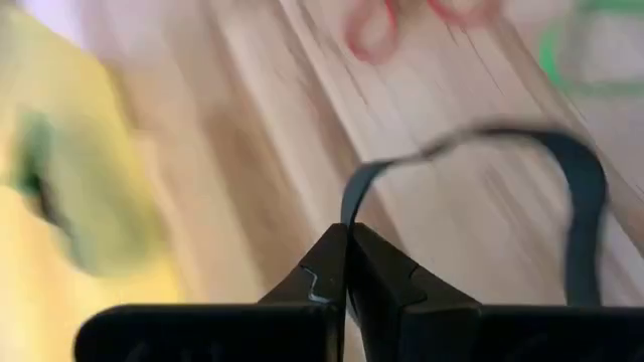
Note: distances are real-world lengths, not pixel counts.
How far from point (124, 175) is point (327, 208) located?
0.145 metres

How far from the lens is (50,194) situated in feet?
0.844

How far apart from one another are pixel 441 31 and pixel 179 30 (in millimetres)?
181

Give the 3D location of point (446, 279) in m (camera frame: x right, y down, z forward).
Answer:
(0.057, 0.044, 0.151)

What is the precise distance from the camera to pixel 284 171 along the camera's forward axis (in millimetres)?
190

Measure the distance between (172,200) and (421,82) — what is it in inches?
6.80

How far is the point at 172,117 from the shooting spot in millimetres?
227

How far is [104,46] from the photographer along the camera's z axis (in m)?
0.262

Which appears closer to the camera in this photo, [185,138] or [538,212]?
[538,212]

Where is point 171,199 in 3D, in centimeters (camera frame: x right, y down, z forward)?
(-10.3, 1.0, 22.0)

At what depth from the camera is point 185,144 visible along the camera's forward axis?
0.220 meters

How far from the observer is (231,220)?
0.199 meters

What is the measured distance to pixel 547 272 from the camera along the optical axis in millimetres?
136

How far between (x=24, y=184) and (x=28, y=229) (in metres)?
0.039

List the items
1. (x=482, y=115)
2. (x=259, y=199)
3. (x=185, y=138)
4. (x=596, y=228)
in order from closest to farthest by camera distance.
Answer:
(x=596, y=228) < (x=482, y=115) < (x=259, y=199) < (x=185, y=138)

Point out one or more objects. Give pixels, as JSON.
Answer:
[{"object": "black rubber band", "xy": [578, 201]}]

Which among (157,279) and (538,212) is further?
(157,279)

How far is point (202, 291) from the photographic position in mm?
200
